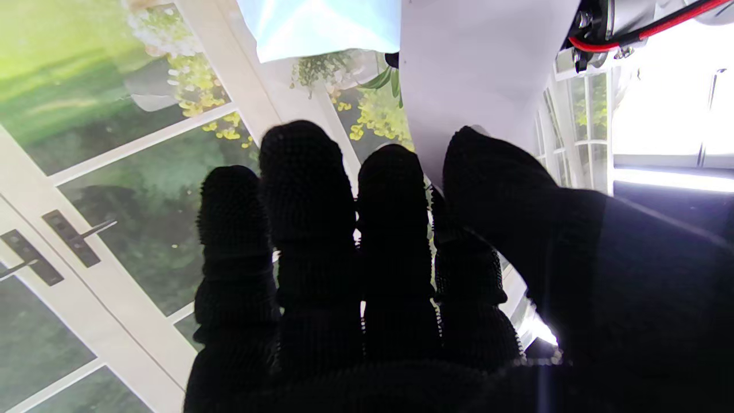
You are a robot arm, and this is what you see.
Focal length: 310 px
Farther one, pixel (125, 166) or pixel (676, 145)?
pixel (676, 145)
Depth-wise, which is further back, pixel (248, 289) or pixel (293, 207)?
pixel (248, 289)
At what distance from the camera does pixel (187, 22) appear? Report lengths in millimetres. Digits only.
380
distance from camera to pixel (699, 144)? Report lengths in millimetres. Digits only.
2162
